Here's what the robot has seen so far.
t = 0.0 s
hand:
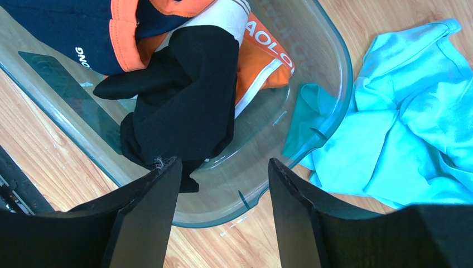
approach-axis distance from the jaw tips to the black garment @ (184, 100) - 6.2 cm.
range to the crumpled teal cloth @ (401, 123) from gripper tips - 26.8 cm.
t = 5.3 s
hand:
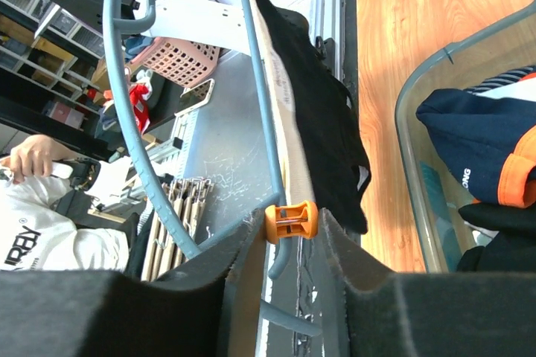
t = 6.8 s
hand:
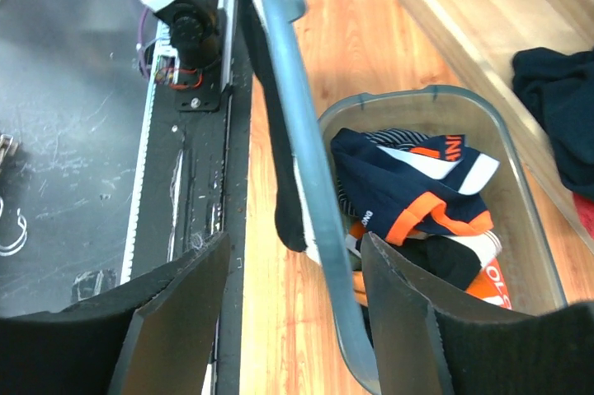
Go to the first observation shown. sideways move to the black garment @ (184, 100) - Left: 3.4 cm.
